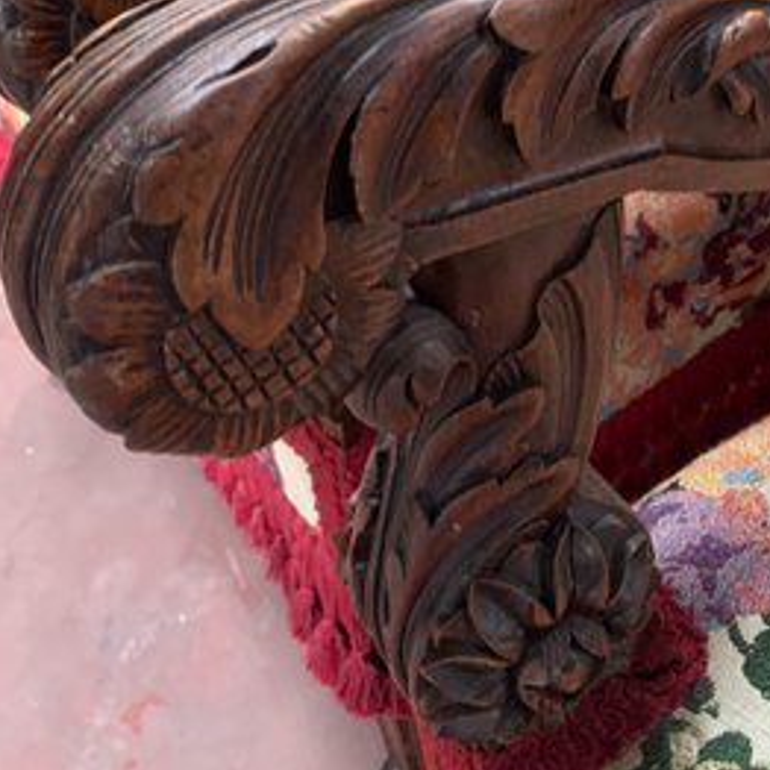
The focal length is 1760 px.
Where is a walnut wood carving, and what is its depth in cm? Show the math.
Location: (498, 512)
Edges: (480, 742), (527, 248)
Size in pixels = sqrt((527 - 480)**2 + (742 - 248)**2) = 496 px
True size ~ 14.1 cm
Distance = focal length * true size / size in pixels = 1760 * 14.1 / 496 = 50.0 cm
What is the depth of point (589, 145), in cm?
45.8
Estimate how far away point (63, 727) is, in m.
1.066
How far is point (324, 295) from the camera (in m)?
0.436
